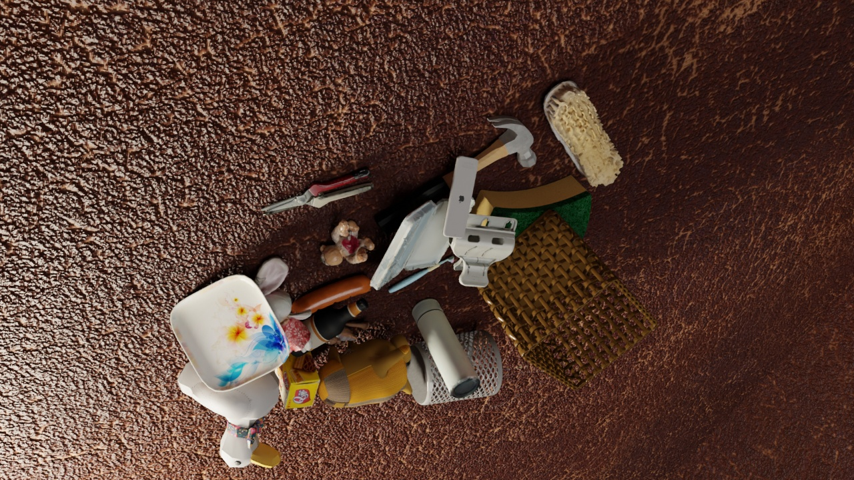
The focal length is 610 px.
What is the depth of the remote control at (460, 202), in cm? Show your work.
Opposite edges: (466, 156), (453, 237)
True size parallel to the image plane ≈ 14.8 cm
Size in the image = √((466 - 453)² + (237 - 156)²) = 82 px
Depth = focal length × true size / size in the image = 610 × 14.8 / 82 = 110.1 cm
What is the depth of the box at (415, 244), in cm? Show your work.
Opposite edges: (425, 203), (378, 290)
True size parallel to the image plane ≈ 18.8 cm
Size in the image = √((425 - 378)² + (290 - 203)²) = 99 px
Depth = focal length × true size / size in the image = 610 × 18.8 / 99 = 115.8 cm
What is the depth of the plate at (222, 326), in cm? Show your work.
Opposite edges: (204, 288), (255, 379)
True size parallel to the image plane ≈ 18.8 cm
Size in the image = √((255 - 204)² + (379 - 288)²) = 104 px
Depth = focal length × true size / size in the image = 610 × 18.8 / 104 = 110.3 cm
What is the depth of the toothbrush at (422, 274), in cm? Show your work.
Opposite edges: (388, 291), (454, 257)
True size parallel to the image plane ≈ 15.7 cm
Size in the image = √((454 - 388)² + (291 - 257)²) = 74 px
Depth = focal length × true size / size in the image = 610 × 15.7 / 74 = 129.4 cm
